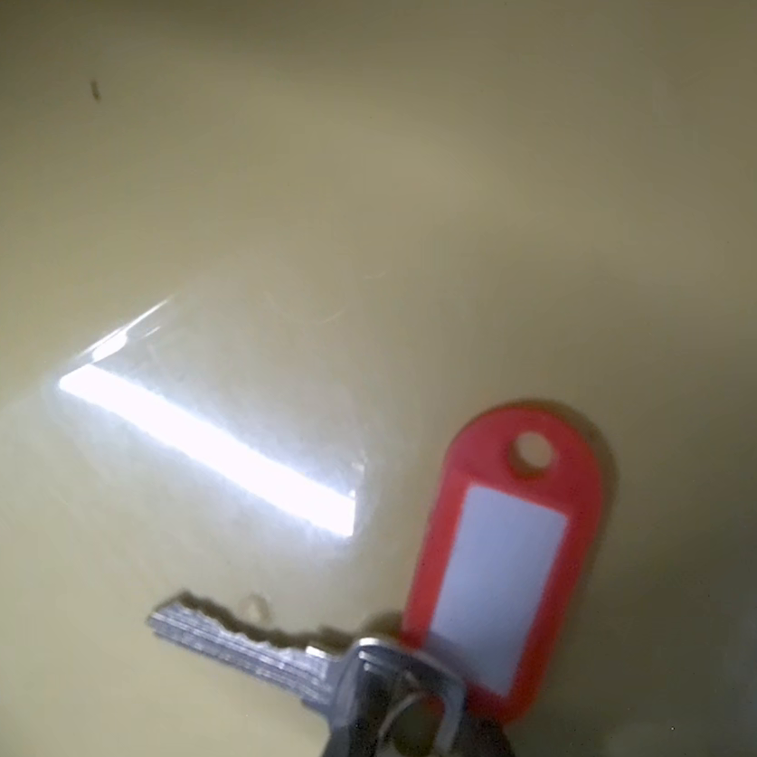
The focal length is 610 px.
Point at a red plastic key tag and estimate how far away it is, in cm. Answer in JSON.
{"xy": [515, 515], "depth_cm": 8.8}
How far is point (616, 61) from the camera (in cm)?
7.5
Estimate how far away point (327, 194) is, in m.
0.083
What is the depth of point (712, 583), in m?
0.089
